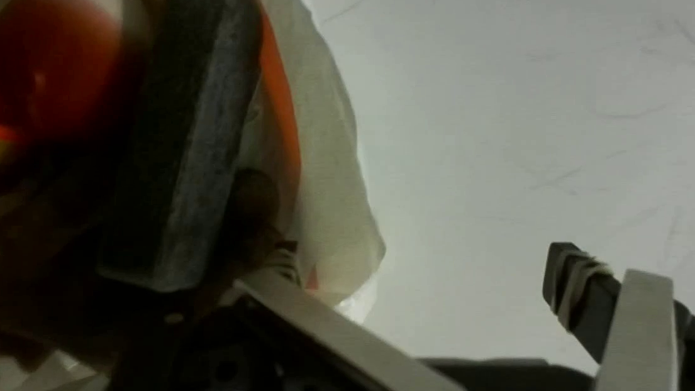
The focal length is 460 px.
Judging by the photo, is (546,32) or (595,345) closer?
(595,345)

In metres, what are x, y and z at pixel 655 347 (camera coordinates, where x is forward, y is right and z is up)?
(0.092, 0.060, -0.030)

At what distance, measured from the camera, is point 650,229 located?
0.207 m

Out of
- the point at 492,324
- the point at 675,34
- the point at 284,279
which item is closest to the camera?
the point at 284,279

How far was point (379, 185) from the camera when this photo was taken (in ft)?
0.770

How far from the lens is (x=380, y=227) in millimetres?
239

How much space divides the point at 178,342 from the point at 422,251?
159 millimetres

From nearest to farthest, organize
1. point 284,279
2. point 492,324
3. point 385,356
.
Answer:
1. point 385,356
2. point 284,279
3. point 492,324

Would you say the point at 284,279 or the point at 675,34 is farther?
the point at 675,34

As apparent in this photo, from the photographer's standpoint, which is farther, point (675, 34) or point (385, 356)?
point (675, 34)

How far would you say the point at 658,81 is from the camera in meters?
0.196

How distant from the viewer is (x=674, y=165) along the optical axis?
0.200 m

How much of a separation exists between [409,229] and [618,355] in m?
0.148

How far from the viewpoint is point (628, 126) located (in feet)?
0.662

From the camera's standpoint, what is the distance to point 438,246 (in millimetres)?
233

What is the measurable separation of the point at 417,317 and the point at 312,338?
0.534 feet

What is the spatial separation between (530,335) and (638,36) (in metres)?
0.143

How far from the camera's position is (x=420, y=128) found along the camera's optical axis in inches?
8.84

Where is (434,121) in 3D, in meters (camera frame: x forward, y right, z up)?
(0.222, 0.042, 0.036)

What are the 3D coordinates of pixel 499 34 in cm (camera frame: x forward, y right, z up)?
(20.8, 6.8, 7.2)

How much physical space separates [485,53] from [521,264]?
3.97 inches

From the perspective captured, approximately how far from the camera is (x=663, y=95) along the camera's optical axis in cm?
19.6

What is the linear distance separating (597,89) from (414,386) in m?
0.177
